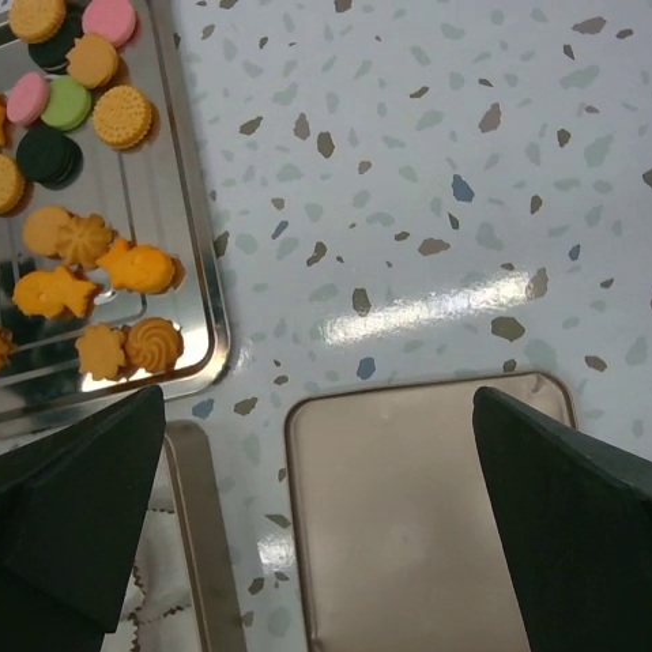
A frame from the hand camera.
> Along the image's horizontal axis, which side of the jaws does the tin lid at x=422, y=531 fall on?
right
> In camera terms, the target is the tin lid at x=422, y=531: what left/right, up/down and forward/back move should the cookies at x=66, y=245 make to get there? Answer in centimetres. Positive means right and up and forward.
(+25.9, -19.5, -5.8)
